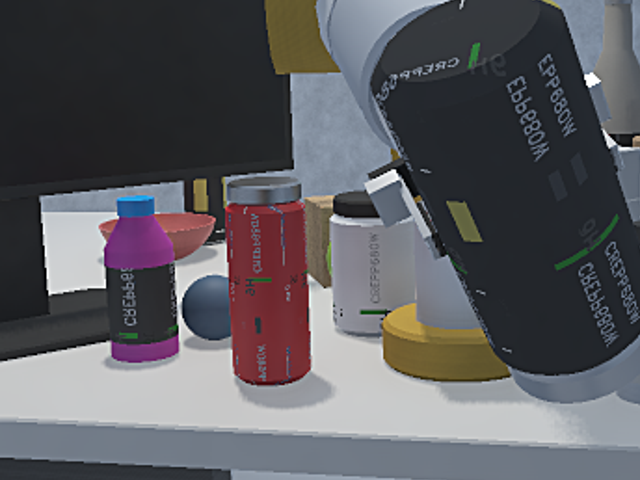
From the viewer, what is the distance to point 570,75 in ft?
1.04

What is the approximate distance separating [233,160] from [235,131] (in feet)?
0.10

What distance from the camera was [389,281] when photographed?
911 millimetres

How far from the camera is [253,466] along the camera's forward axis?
727 mm

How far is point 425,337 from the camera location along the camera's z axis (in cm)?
79.9

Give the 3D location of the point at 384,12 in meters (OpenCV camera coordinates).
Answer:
(0.028, -0.098, 0.457)

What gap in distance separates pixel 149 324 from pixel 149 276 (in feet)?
0.13

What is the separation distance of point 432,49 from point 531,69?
0.04m

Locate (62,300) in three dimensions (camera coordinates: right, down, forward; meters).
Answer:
(-0.250, 0.059, 1.063)

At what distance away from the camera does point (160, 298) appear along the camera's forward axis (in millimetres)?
882

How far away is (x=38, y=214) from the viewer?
0.99 m

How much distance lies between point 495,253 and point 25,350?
0.65m

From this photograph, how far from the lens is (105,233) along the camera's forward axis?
1254 mm

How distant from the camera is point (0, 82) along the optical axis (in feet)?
3.11
